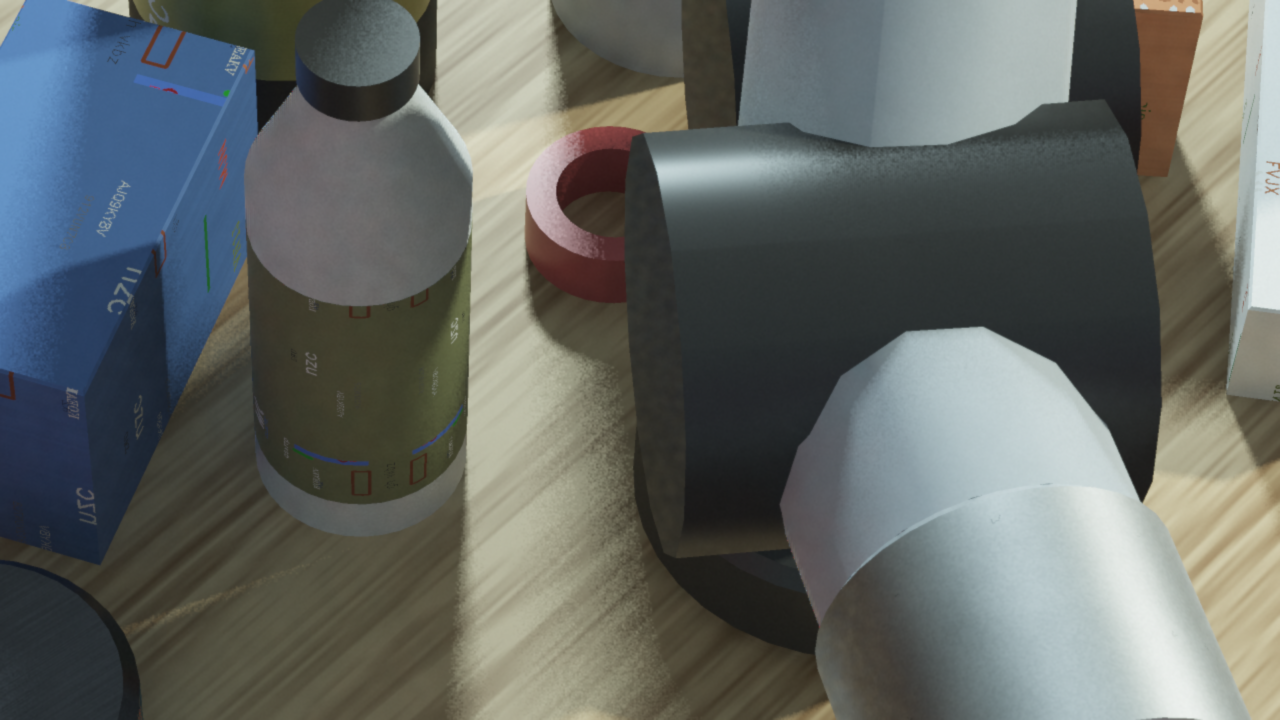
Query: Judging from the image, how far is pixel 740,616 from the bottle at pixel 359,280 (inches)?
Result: 5.7
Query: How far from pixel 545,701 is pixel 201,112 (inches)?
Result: 7.1
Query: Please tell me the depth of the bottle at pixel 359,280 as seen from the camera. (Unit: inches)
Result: 41.8
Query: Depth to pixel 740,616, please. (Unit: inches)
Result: 44.3
